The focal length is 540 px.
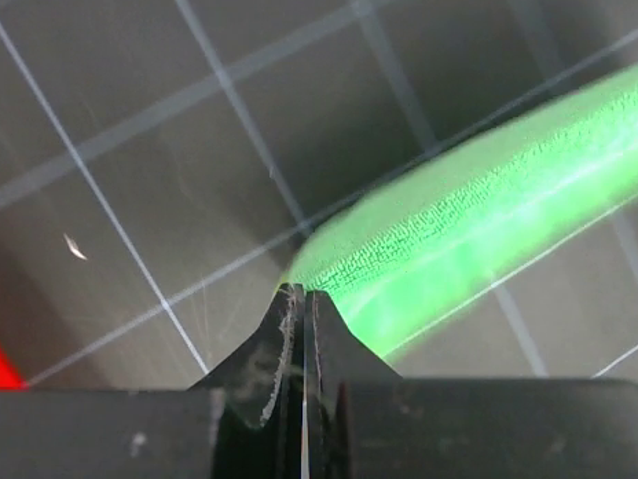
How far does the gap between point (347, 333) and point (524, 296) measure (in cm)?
33.5

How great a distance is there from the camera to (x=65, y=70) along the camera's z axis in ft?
1.100

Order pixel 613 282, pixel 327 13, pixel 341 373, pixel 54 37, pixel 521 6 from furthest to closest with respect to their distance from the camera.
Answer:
pixel 613 282 → pixel 521 6 → pixel 327 13 → pixel 54 37 → pixel 341 373

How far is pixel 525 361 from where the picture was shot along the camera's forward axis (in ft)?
1.347

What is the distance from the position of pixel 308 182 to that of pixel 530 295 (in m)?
0.188

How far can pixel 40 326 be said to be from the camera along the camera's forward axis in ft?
1.131

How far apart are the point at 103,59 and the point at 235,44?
8.4 centimetres

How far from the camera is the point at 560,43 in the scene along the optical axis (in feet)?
1.296

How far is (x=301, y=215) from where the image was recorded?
370mm

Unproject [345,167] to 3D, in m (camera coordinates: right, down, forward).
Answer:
(0.018, -0.050, 0.373)

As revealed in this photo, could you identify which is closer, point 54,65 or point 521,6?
point 54,65

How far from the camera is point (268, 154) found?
14.28 inches

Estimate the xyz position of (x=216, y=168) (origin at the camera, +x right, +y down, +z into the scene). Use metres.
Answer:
(-0.068, -0.047, 0.357)

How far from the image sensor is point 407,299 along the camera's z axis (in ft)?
1.277

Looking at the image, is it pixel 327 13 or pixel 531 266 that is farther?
pixel 531 266

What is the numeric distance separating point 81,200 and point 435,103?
247 millimetres

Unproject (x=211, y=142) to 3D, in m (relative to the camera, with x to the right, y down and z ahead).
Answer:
(-0.071, -0.064, 0.355)

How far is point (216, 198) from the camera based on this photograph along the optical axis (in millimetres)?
359

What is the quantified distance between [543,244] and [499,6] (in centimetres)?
17.7

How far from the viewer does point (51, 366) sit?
348mm

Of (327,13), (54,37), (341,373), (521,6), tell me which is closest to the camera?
(341,373)

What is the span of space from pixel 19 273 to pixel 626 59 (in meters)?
0.457

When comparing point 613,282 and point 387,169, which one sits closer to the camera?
point 387,169
